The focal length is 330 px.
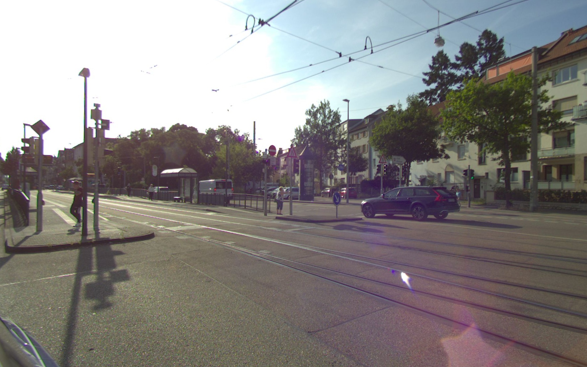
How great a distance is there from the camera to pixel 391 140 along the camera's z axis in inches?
1312

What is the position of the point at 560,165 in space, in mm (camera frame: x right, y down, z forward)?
(24325, -1593, 30107)

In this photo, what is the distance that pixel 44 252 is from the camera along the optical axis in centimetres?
745

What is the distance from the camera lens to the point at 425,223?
43.2 feet

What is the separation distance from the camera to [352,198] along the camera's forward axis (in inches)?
1870

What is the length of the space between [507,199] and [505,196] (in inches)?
14.9

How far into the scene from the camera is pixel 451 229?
38.2 ft

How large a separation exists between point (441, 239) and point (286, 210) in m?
14.1

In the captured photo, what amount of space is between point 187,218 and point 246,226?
4652mm

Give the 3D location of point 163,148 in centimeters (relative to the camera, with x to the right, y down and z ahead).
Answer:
(-2231, -584, 5650)

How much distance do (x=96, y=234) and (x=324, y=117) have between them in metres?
52.6

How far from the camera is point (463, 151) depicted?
4099 centimetres

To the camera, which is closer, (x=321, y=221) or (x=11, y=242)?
(x=11, y=242)

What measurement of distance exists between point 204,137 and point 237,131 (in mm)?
10885

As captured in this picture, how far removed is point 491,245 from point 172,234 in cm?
918

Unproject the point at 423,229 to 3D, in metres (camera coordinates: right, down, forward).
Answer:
(4.55, 1.55, 11.55)

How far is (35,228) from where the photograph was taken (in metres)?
12.3

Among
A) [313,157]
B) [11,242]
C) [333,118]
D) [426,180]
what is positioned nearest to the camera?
[11,242]

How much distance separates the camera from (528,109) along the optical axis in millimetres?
23650

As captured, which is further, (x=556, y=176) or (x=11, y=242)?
(x=556, y=176)

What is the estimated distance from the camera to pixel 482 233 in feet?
33.9

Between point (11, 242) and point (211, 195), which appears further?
point (211, 195)

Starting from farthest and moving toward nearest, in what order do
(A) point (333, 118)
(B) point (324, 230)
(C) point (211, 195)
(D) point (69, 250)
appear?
(A) point (333, 118), (C) point (211, 195), (B) point (324, 230), (D) point (69, 250)
